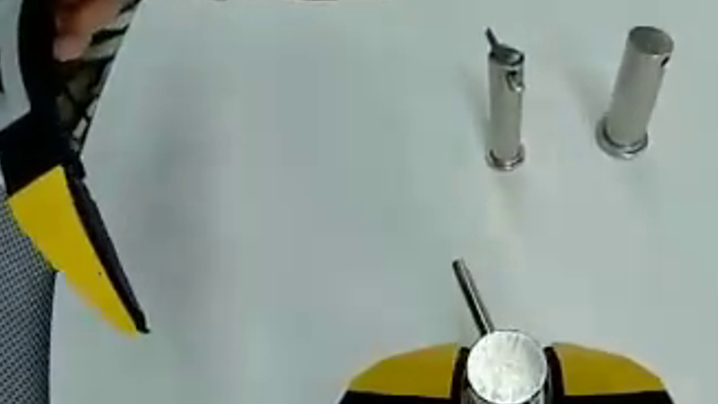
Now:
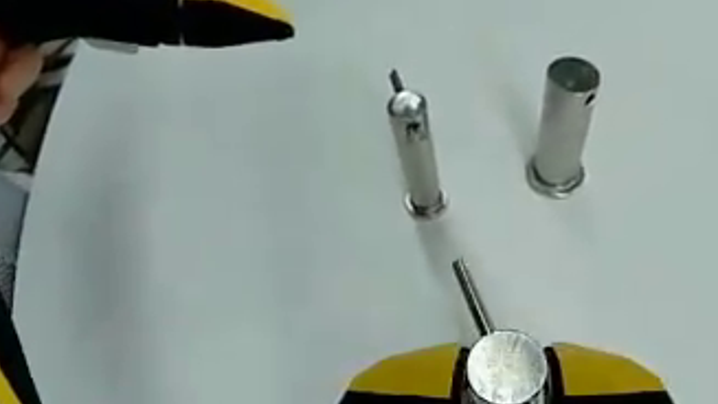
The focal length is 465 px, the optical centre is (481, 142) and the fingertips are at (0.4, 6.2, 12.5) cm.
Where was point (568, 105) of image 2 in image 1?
[644, 68]
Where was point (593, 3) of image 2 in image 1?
out of view
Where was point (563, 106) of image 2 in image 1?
[639, 69]
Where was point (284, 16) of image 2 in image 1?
out of view
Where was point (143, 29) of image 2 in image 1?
out of view
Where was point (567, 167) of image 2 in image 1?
[636, 130]
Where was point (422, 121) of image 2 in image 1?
[519, 71]
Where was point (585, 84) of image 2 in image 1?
[660, 48]
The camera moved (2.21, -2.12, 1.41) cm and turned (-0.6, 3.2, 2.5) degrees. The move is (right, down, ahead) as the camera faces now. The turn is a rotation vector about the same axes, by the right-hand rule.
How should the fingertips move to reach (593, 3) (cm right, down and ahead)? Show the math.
Same point in image 1: out of view, so can't triangulate
Depth ~ 30.3 cm
Right of the camera ~ 7.7 cm
Down from the camera ~ -9.5 cm
Offset = (right, down, depth) - fingertips = (7.7, -9.5, 30.3) - (0.4, 6.2, 12.5) = (7.3, -15.7, 17.8) cm
Would the fingertips close on that exact spot? no
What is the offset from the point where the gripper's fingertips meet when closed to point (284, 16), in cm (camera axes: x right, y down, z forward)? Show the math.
Same point in image 1: out of view, so can't triangulate
Depth ~ 15.9 cm
Right of the camera ~ -7.4 cm
Down from the camera ~ -4.7 cm
Offset = (right, down, depth) - fingertips = (-7.4, -4.7, 15.9) - (0.4, 6.2, 12.5) = (-7.8, -10.9, 3.4) cm
Would the fingertips close on that exact spot? no
